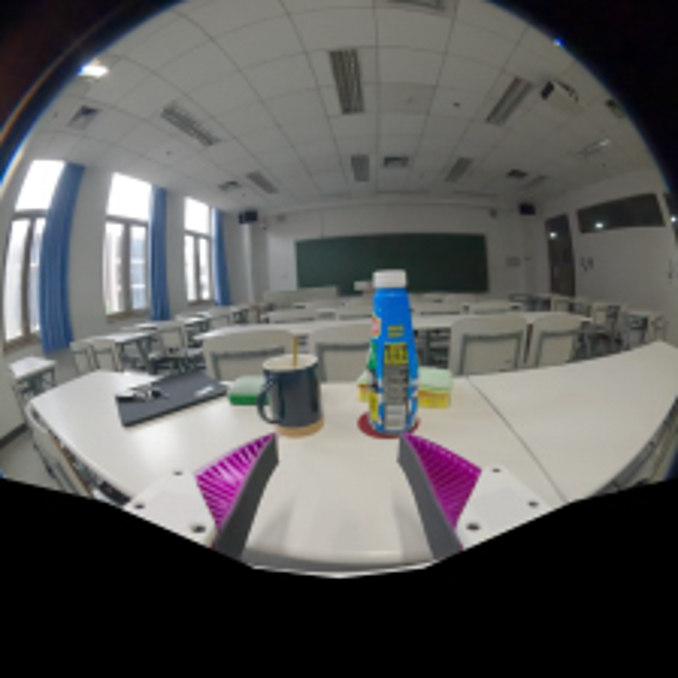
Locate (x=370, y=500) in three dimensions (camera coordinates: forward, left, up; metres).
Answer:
(0.326, -0.045, -0.234)

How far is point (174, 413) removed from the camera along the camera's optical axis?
2.103 feet

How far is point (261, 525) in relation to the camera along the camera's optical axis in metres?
0.28

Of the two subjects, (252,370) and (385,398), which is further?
(252,370)

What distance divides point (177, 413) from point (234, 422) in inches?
8.57

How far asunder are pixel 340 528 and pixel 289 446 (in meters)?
0.24

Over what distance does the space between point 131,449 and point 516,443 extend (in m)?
0.82

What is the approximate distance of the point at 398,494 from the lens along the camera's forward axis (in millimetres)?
331

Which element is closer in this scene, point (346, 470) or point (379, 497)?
point (379, 497)

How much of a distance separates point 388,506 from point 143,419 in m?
0.69

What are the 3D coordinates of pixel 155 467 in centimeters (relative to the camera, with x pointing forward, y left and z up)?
(38.1, 36.6, -25.8)

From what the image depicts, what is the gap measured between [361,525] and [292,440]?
26.7cm

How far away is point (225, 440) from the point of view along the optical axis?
0.51 meters

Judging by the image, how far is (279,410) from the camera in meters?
0.51

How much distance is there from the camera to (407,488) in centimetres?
34.1

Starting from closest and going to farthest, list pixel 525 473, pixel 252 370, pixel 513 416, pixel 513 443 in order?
pixel 525 473
pixel 513 443
pixel 513 416
pixel 252 370

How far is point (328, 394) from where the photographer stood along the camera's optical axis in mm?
735

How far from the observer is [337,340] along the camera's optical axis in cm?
146.2

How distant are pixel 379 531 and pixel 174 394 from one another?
80.6cm

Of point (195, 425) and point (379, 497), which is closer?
point (379, 497)

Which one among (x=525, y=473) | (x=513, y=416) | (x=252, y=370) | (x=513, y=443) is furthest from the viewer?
(x=252, y=370)

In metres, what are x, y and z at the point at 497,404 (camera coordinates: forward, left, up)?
(0.551, -0.389, -0.162)

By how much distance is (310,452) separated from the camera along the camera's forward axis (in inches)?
18.42
